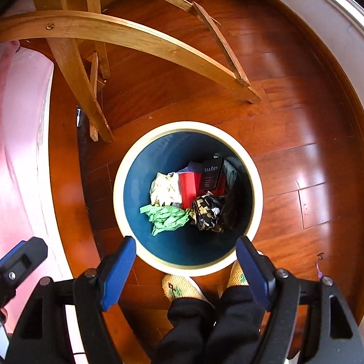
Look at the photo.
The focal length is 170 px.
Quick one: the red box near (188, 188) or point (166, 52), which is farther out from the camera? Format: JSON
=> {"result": "red box near (188, 188)"}
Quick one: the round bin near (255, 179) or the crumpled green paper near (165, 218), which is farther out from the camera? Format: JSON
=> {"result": "crumpled green paper"}
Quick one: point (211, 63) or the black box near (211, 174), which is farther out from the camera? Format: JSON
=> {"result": "black box near (211, 174)"}
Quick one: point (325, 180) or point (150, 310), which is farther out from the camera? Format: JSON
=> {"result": "point (150, 310)"}
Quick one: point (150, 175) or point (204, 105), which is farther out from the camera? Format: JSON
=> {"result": "point (204, 105)"}
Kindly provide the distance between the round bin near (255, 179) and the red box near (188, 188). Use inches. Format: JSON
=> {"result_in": 6.4}
